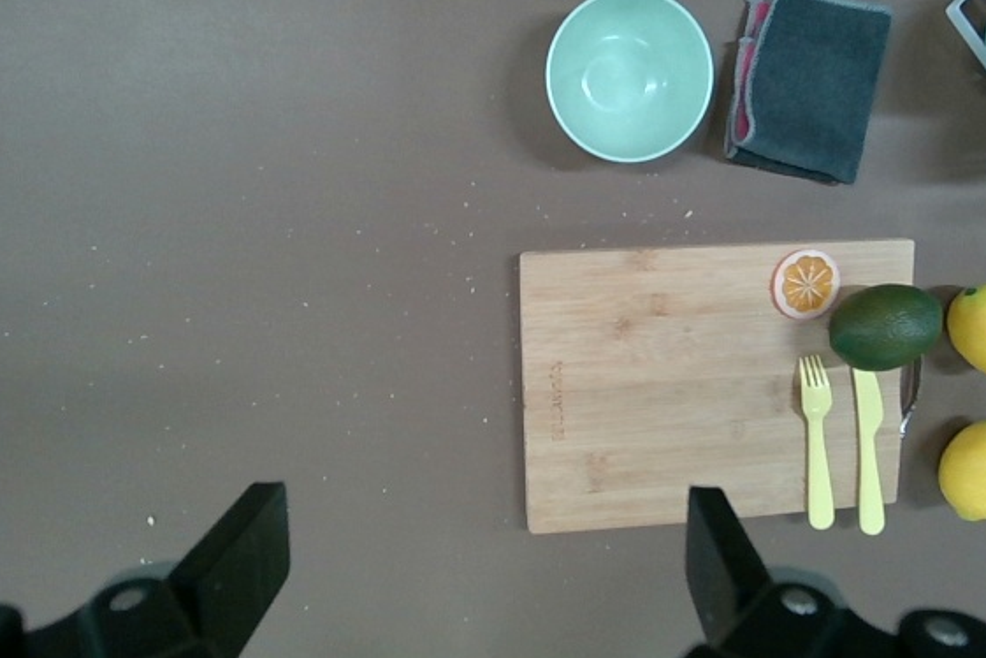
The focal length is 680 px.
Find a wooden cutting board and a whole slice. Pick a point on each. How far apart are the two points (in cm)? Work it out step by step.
Wooden cutting board: pixel (661, 352), depth ≈ 55.4 cm
Whole slice: pixel (805, 278), depth ≈ 55.2 cm
Offset in the image plane ≈ 13.2 cm
Depth offset = 55.4 - 55.2 = 0.2 cm
Distance = sqrt(offset in the image plane^2 + depth offset^2) = sqrt(13.2^2 + 0.2^2) = 13.2 cm
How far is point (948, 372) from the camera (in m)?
0.600
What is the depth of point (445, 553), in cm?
58.0
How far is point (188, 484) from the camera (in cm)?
55.0
